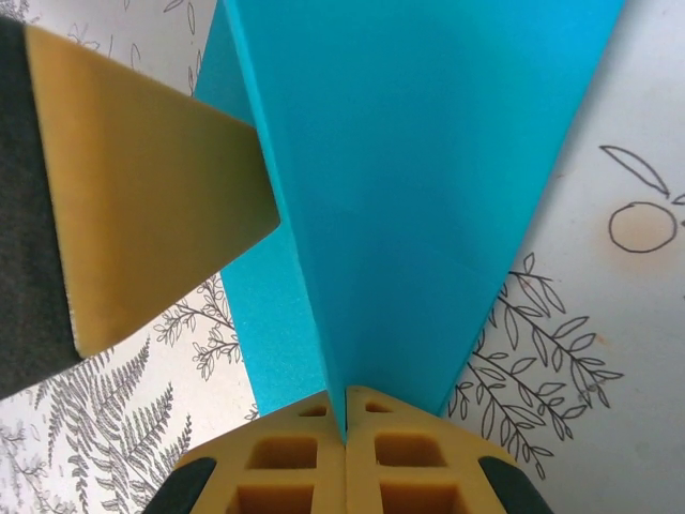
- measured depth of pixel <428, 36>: 71 mm
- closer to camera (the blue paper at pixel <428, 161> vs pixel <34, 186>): pixel <34, 186>
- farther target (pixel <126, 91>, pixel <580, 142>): pixel <580, 142>
